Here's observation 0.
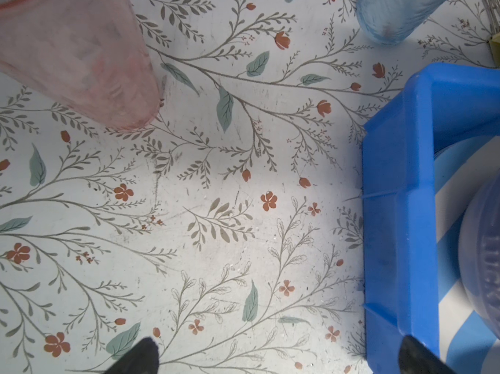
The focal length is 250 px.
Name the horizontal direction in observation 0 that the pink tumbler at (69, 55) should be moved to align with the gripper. right
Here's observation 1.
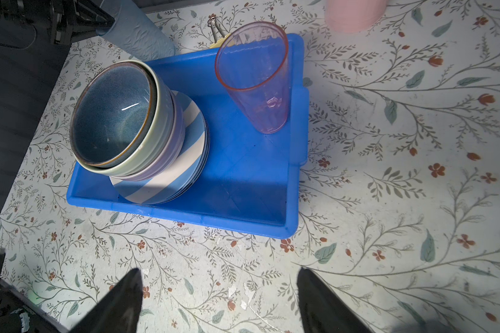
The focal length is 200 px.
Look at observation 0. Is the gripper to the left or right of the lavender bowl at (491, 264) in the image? left
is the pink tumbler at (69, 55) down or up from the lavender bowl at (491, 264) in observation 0 up
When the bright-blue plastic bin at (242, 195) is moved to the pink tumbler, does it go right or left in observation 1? right
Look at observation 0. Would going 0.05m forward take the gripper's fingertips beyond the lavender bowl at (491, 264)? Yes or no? no
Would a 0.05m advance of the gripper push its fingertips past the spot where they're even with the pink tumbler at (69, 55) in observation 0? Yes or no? no
